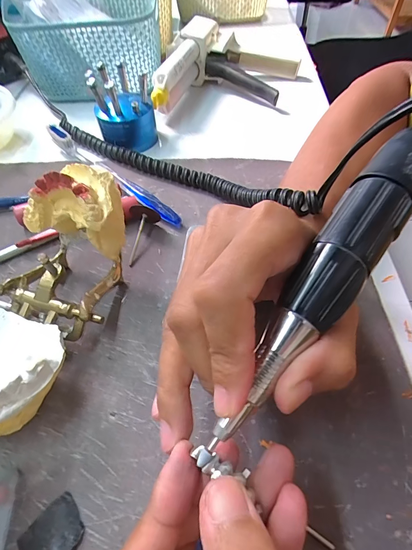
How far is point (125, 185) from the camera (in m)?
0.288
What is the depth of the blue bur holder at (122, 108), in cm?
32.3
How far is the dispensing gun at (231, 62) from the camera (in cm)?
38.4
